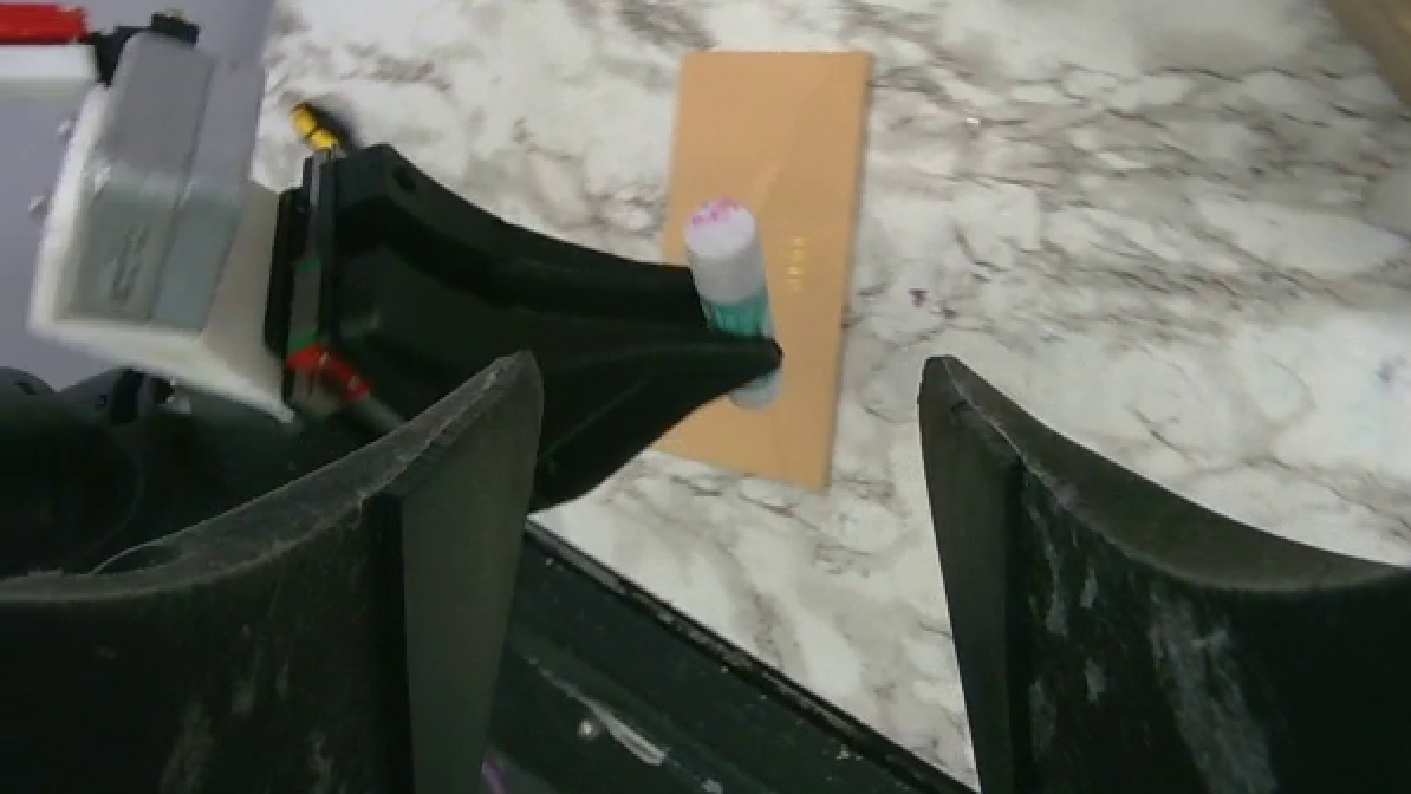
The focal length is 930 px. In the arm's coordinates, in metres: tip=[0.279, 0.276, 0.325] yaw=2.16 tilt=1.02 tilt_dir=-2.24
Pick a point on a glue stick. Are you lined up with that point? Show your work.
Glue stick: pixel (722, 239)
Spot straight below the gripper: (1053, 347)
Gap right in the image ≈ -0.045 m
Gap up in the image ≈ 0.032 m
Image right, in the arm's axes = (cos(yaw), sin(yaw)) = (cos(2.16), sin(2.16)) = (-0.556, 0.831)
Image up, in the arm's axes = (-sin(yaw), cos(yaw)) = (-0.831, -0.556)
Move = gap right × image right + gap up × image up = -0.045 × (-0.556, 0.831) + 0.032 × (-0.831, -0.556) = (-0.002, -0.055) m
Target = tip + move = (0.279, 0.276) + (-0.002, -0.055) = (0.277, 0.221) m
Distance to move = √((-0.002)² + (-0.055)²) = 0.055 m
Lined up (within 0.02 m)? 0.055 ≥ 0.02, so no
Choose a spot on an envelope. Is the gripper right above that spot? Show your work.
Envelope: pixel (769, 121)
Spot straight below the gripper: (1053, 347)
Gap right in the image ≈ -0.138 m
Gap up in the image ≈ 0.119 m
Image right, in the arm's axes = (cos(yaw), sin(yaw)) = (cos(2.16), sin(2.16)) = (-0.556, 0.831)
Image up, in the arm's axes = (-sin(yaw), cos(yaw)) = (-0.831, -0.556)
Move = gap right × image right + gap up × image up = -0.138 × (-0.556, 0.831) + 0.119 × (-0.831, -0.556) = (-0.022, -0.181) m
Target = tip + move = (0.279, 0.276) + (-0.022, -0.181) = (0.257, 0.095) m
Distance to move = √((-0.022)² + (-0.181)²) = 0.182 m
Lined up (within 0.02 m)? 0.182 ≥ 0.02, so no
